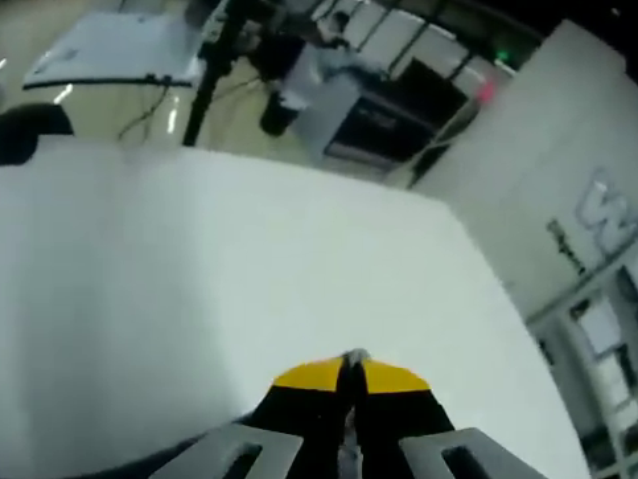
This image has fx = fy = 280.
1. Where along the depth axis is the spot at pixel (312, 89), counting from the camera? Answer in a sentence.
I'd say 2119 millimeters.
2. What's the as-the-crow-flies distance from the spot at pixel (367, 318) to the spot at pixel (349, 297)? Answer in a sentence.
I get 40 millimeters.
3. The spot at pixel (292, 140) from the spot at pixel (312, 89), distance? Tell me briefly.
About 479 millimeters.
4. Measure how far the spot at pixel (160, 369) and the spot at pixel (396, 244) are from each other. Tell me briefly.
About 461 millimeters, straight-line.
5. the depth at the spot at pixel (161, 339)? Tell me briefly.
Around 222 millimeters.
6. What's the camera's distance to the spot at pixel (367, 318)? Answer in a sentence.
I'd estimate 375 millimeters.
